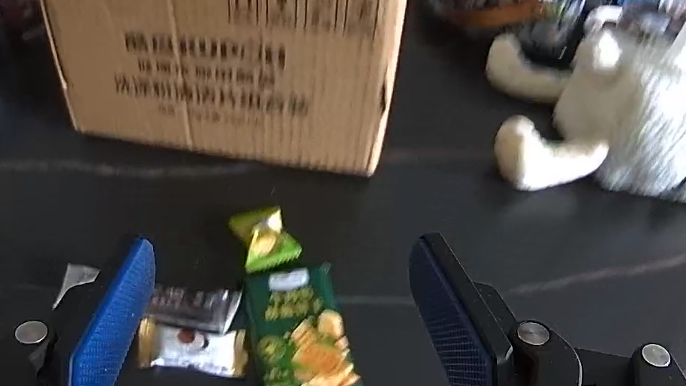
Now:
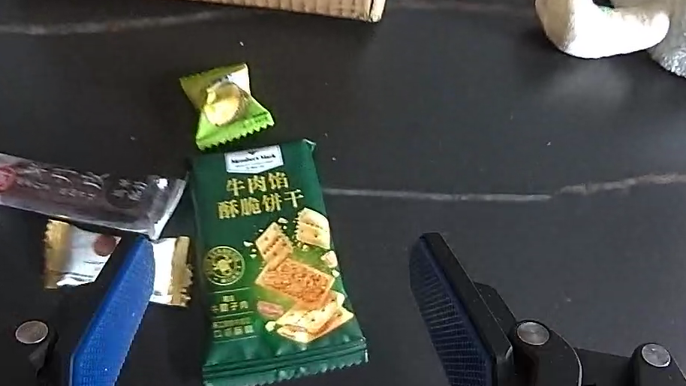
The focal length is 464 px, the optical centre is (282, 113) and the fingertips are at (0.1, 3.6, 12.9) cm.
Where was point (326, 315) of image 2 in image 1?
[340, 378]
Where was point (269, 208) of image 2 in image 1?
[300, 311]
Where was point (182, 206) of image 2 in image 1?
[239, 310]
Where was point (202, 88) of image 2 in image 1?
[247, 227]
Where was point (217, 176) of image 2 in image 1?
[263, 290]
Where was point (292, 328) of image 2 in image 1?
out of view
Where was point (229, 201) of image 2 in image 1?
[272, 307]
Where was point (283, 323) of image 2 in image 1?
[311, 385]
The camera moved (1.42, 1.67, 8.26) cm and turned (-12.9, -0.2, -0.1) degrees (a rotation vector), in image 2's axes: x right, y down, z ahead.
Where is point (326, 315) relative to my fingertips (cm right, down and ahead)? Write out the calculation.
Same point in image 1: (340, 378)
Lens distortion: too large to triangulate
Estimated depth: about 13.6 cm
Right of the camera: about 1.4 cm
Down from the camera: about 6.4 cm
Offset = (right, down, depth) - fingertips = (1.4, 6.4, 13.6) - (0.1, 3.6, 12.9) = (1.3, 2.8, 0.7) cm
If I closed now, would that point be between the fingertips? no
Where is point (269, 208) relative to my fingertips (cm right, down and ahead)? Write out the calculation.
Same point in image 1: (300, 311)
Lens distortion: small
Without the rotation = (300, 311) rotated by (12.9, 0.2, 0.1) degrees = (300, 197)
Shift in x = 300 - 269 = 31 px
Pixels from centre = 300 - 282 = 18 px
Depth = (focal length * move right - pixels from centre * move ahead) / shift = (464 * 1.42 - 18 * 8.26) / 31 = (658.88 - 148.68) / 31 = 510.2 / 31 = 16.5 cm
Right of the camera = (x - centre x) * depth / focal length = (269 - 282) * 16.5 / 464 = -0.5 cm
Down from the camera = (y - centre y) * depth / focal length = (208 - 113) * 16.5 / 464 = 3.4 cm
Offset = (right, down, depth) - fingertips = (-0.5, 3.4, 16.5) - (0.1, 3.6, 12.9) = (-0.6, -0.2, 3.6) cm
If I closed now, would that point be between the fingertips? no
